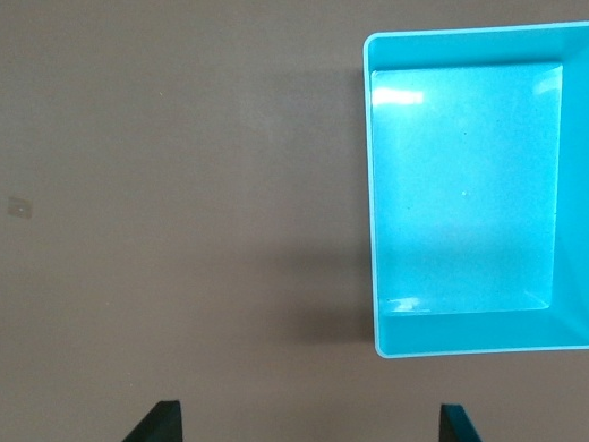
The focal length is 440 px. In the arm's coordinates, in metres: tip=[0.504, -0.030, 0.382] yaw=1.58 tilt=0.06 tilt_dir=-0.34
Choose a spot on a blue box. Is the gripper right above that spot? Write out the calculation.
Blue box: pixel (489, 185)
Going straight down, the gripper lands at: (338, 249)
Error right in the image ≈ 0.182 m
Error up in the image ≈ 0.077 m
Image right, in the arm's axes = (cos(yaw), sin(yaw)) = (cos(1.58), sin(1.58)) = (-0.009, 1.000)
Image up, in the arm's axes = (-sin(yaw), cos(yaw)) = (-1.000, -0.009)
Move = error right * image right + error up * image up = 0.182 * (-0.009, 1.000) + 0.077 * (-1.000, -0.009) = (-0.079, 0.181) m
New position = tip + move = (0.504, -0.030) + (-0.079, 0.181) = (0.425, 0.151) m
Distance to move = sqrt((-0.079)^2 + 0.181^2) = 0.197 m
Lined up (within 0.02 m)? 0.197 >= 0.02, so no
